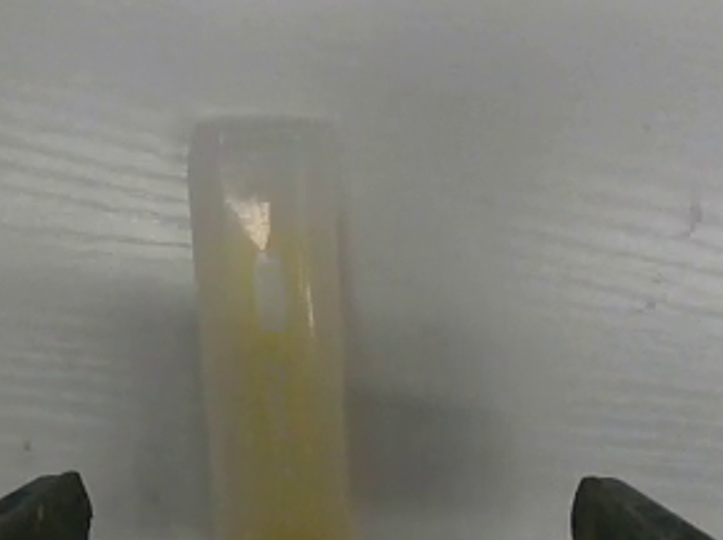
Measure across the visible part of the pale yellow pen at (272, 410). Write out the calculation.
Actual span ≈ 2.3 cm
Endpoints: (207, 413), (344, 407)
Span in the image = √((344 - 207)² + (413 - 407)²) = 137 px
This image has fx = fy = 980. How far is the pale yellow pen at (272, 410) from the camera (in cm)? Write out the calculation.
Depth = focal length × actual span / span in the image = 980 × 2.3 / 137 = 16.5 cm
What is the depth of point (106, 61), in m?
0.158
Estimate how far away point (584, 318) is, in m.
0.168
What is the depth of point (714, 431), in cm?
17.3
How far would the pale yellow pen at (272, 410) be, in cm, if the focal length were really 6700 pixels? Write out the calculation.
Depth = focal length × actual span / span in the image = 6700 × 2.3 / 137 = 112.5 cm
